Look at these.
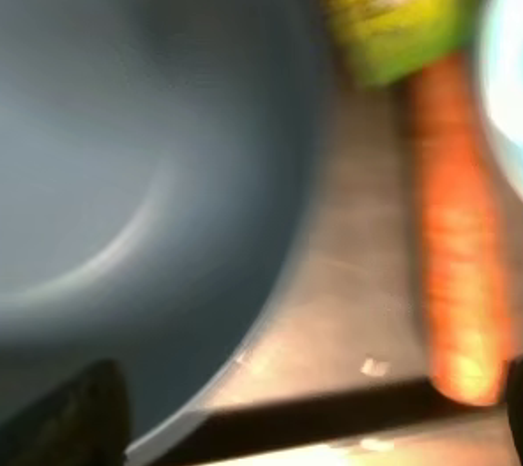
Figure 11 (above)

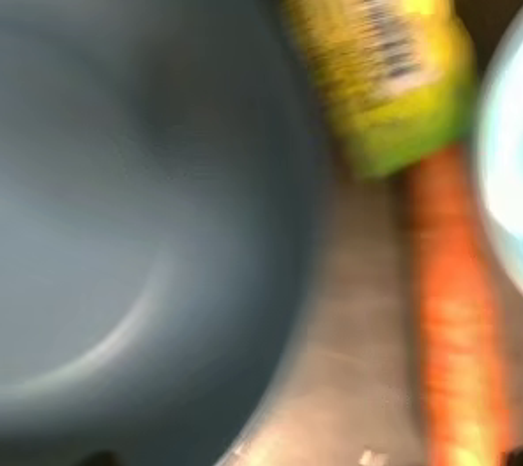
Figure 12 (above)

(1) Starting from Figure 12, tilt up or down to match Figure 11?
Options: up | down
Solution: down
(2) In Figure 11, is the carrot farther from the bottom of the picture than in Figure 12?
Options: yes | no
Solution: yes
